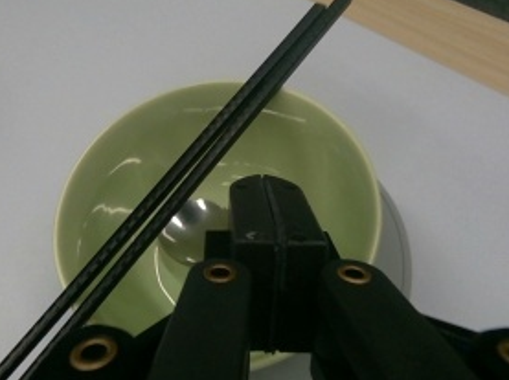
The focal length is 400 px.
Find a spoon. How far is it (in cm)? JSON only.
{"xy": [201, 217], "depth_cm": 20.0}
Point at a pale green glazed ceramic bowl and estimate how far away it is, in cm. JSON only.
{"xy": [296, 145], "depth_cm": 18.5}
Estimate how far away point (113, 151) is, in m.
0.178
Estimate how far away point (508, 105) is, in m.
0.245
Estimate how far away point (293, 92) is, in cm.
17.3
